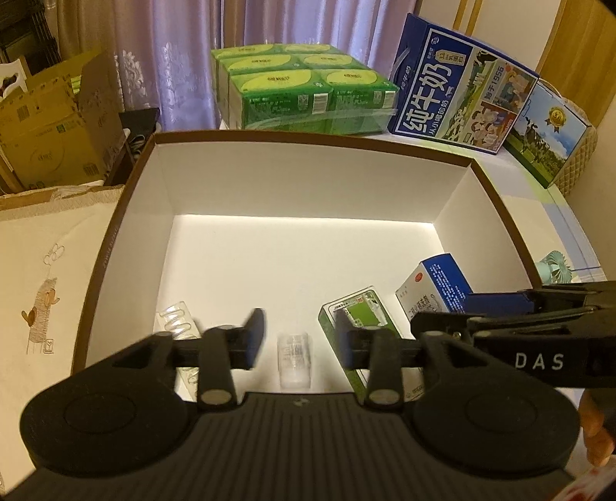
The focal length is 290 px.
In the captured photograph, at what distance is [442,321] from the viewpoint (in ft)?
0.46

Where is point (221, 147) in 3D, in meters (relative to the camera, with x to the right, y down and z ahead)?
(-0.075, -0.091, 0.251)

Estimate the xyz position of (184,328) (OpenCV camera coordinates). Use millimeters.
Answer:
(-92, 65, 206)

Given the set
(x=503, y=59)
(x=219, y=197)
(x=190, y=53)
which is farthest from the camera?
(x=190, y=53)

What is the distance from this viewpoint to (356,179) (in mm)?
297

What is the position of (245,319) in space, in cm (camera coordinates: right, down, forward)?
(-5.4, 7.1, 26.5)

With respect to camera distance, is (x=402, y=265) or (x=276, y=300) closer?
(x=276, y=300)

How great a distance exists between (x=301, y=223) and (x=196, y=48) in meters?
1.29

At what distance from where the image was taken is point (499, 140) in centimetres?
49.2

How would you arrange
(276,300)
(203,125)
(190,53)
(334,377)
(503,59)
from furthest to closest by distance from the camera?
(203,125), (190,53), (503,59), (276,300), (334,377)

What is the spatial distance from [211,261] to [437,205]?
0.28 metres

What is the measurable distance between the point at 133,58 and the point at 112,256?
57.46 inches

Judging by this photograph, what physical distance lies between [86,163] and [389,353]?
1005mm

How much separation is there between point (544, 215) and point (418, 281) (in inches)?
17.31

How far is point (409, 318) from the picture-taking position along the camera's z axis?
278 millimetres

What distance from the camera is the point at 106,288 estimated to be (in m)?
0.16

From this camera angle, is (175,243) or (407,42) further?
(407,42)

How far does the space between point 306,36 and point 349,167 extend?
122.5 cm

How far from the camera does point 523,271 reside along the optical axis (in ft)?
0.68

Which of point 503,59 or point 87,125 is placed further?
point 87,125

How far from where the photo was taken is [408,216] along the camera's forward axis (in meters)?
0.35

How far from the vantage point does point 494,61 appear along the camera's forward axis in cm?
34.2

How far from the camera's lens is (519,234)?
216mm
